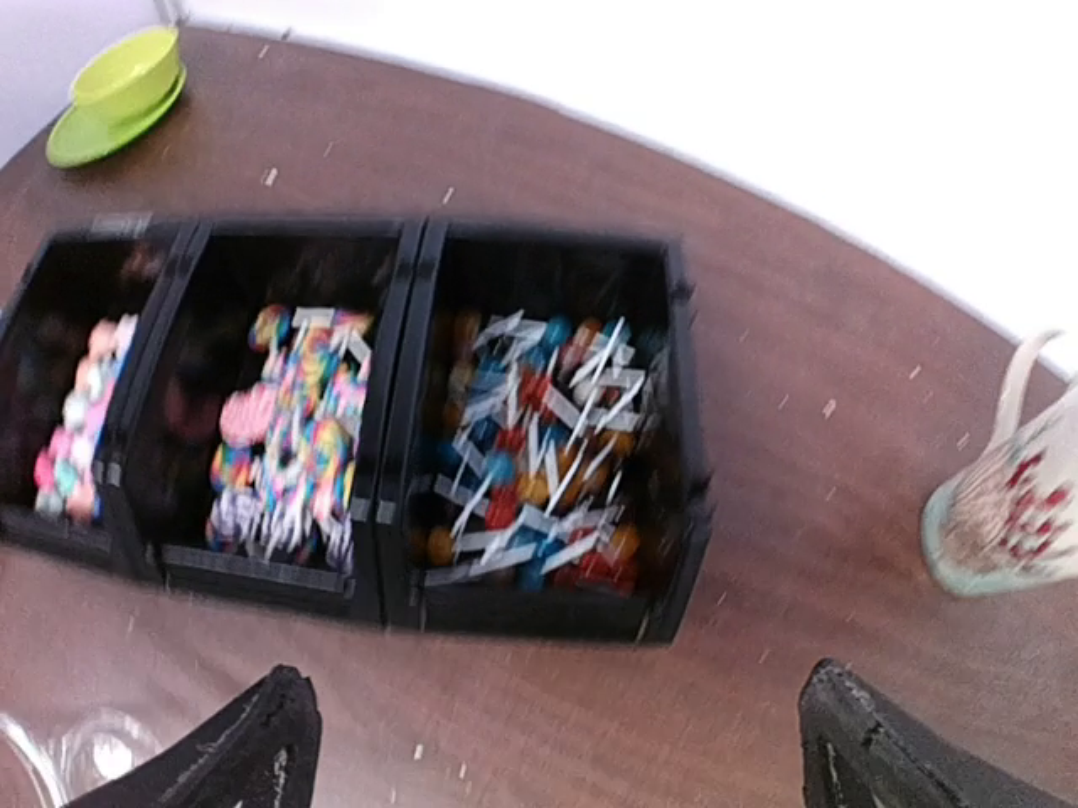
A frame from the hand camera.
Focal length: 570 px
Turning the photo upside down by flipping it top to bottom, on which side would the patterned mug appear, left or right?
right
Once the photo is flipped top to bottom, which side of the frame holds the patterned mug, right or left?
right
